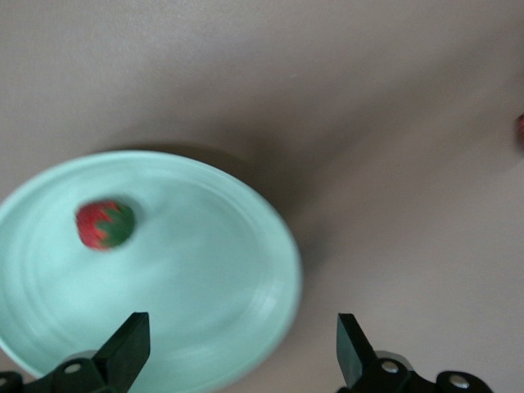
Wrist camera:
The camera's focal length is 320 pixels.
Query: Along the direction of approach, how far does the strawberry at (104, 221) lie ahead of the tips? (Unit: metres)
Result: 0.026 metres
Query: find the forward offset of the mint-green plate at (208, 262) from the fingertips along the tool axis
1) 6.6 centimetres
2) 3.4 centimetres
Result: 1
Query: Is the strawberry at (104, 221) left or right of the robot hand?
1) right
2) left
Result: 2
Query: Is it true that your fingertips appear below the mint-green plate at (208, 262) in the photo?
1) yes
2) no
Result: 1
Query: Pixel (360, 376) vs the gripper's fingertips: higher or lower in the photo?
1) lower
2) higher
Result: 1
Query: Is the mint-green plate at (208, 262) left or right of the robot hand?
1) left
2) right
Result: 1
